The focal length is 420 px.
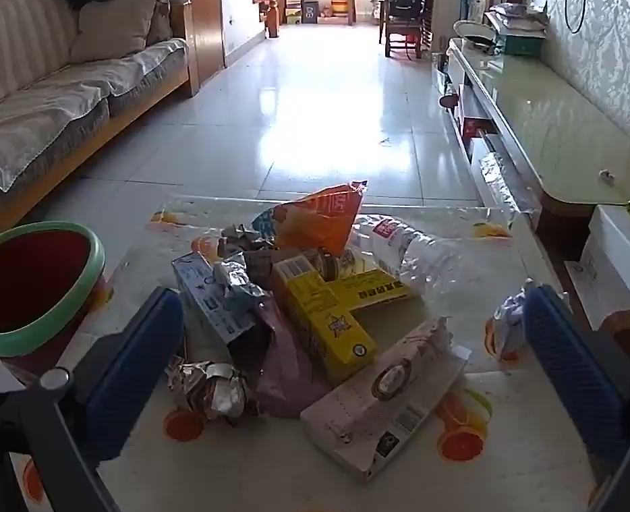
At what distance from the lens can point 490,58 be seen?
1.504 m

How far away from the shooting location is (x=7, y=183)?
1.007 m

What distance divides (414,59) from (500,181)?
2.416 meters

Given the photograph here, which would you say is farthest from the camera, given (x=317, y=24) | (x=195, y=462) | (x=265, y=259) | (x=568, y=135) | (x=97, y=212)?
(x=317, y=24)

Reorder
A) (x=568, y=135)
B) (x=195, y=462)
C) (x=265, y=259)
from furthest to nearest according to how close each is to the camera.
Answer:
1. (x=568, y=135)
2. (x=265, y=259)
3. (x=195, y=462)

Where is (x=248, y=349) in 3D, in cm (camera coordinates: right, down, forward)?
(-6.4, 9.0, 38.8)

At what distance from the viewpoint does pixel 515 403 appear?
1.136 feet

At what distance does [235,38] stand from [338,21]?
1892 mm

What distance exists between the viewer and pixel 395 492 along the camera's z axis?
0.976 ft

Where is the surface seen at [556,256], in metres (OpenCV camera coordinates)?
(0.492, 0.019, 0.756)

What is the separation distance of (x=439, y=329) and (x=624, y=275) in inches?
16.90

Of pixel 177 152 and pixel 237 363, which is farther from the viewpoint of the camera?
pixel 177 152

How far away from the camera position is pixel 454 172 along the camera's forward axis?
156.6 cm

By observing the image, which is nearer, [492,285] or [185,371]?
[185,371]

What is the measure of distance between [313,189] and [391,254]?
3.679 feet

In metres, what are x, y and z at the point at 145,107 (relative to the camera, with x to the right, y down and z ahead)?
(-0.849, -0.686, 1.822)

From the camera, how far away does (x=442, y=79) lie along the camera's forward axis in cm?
219.1

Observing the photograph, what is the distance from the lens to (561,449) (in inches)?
11.72

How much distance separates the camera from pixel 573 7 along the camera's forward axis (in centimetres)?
113.2

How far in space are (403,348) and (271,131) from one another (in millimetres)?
1714

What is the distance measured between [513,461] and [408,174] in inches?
54.20

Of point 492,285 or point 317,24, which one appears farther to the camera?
point 317,24

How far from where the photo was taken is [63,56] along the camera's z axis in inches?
68.07
